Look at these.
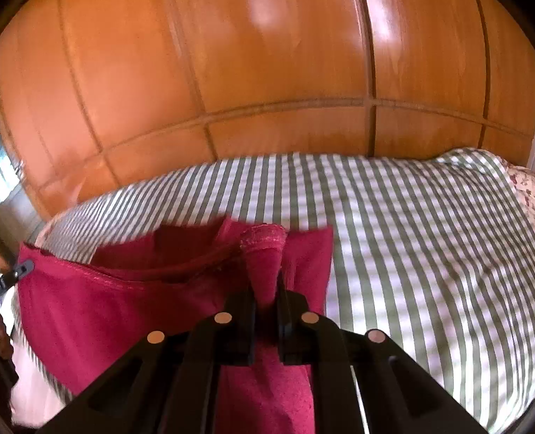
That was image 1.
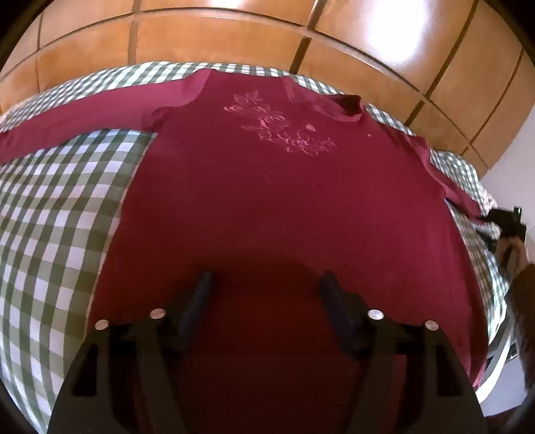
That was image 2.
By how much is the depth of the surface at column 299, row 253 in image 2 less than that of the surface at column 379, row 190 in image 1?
23.1 centimetres
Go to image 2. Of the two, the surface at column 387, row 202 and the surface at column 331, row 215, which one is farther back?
the surface at column 387, row 202
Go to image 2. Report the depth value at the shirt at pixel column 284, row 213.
15.3 centimetres
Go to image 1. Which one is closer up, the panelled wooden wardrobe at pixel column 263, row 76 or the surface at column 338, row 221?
the surface at column 338, row 221
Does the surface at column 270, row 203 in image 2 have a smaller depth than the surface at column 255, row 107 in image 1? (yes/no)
yes
